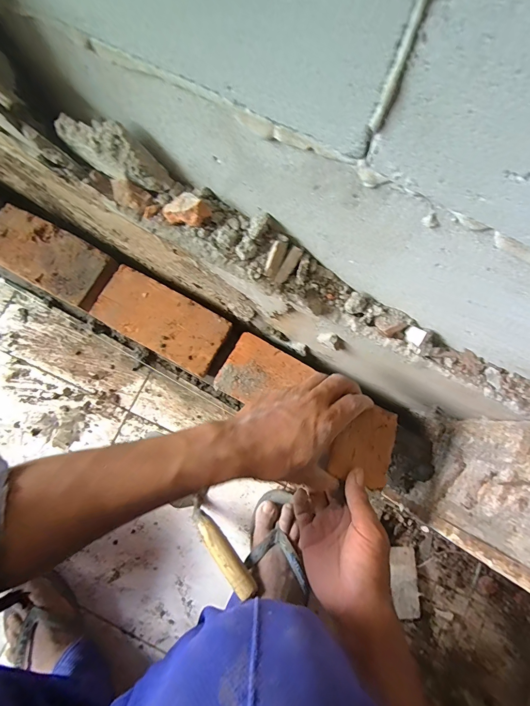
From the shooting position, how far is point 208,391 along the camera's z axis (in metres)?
0.602

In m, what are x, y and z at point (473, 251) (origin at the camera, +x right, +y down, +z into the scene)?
(0.131, -0.064, 0.211)

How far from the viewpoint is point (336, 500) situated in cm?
38.9

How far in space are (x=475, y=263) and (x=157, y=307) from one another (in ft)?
1.302

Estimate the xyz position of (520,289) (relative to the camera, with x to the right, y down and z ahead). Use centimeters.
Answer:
(16.5, -4.1, 21.7)

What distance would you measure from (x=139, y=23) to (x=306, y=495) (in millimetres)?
426

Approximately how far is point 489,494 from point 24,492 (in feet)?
1.320

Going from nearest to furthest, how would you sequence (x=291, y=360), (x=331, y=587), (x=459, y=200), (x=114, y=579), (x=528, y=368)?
1. (x=459, y=200)
2. (x=528, y=368)
3. (x=331, y=587)
4. (x=291, y=360)
5. (x=114, y=579)

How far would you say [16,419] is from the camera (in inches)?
23.06

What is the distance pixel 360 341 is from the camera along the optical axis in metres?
0.362

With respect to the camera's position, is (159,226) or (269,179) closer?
(269,179)

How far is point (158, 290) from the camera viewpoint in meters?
0.493

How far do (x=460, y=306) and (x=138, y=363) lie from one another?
51.3cm

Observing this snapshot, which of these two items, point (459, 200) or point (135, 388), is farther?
point (135, 388)

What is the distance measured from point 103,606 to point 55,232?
59.0 cm

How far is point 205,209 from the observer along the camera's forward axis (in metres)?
0.294

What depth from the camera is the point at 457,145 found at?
157 millimetres

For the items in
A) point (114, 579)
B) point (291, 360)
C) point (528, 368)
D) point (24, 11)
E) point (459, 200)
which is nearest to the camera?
point (459, 200)

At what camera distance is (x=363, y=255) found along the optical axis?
0.905 feet

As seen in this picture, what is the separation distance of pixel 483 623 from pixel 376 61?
77.8 cm

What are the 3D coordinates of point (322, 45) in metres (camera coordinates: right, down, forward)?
(0.026, -0.137, 0.150)

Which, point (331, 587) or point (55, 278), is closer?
point (331, 587)

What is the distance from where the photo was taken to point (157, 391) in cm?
59.9
